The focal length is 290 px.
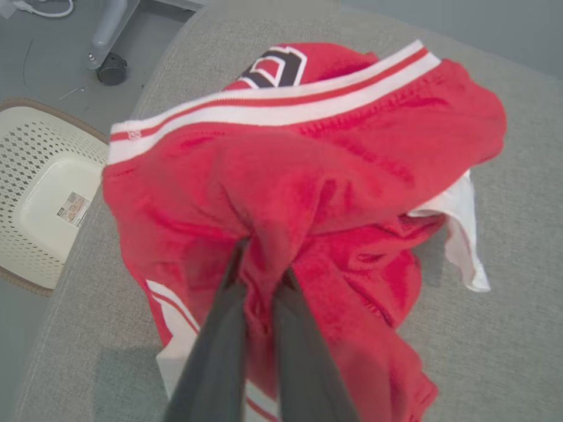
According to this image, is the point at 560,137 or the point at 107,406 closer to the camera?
the point at 107,406

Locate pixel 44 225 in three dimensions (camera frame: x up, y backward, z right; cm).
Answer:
(-2.7, -52.0, -45.7)

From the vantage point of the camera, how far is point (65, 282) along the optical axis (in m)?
0.190

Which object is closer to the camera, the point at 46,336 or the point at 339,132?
the point at 339,132

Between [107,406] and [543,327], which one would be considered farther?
[543,327]

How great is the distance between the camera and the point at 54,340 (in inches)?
6.99

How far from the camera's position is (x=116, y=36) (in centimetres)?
58.6

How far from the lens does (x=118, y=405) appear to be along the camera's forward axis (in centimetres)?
16.3

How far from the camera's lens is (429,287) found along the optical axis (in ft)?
0.616

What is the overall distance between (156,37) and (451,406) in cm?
82.5

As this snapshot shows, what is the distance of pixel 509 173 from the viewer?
0.721ft

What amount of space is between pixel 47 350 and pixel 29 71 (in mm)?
741

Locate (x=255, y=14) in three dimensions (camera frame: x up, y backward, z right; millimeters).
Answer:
(168, -250, -22)

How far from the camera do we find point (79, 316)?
18.2 centimetres

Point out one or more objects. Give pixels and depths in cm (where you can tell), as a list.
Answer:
- garment (313, 175)
- cream laundry basket (8, 193): 49.2 cm

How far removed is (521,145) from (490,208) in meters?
0.067

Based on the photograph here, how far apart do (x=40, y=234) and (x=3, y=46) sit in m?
0.496

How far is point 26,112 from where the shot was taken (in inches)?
17.65
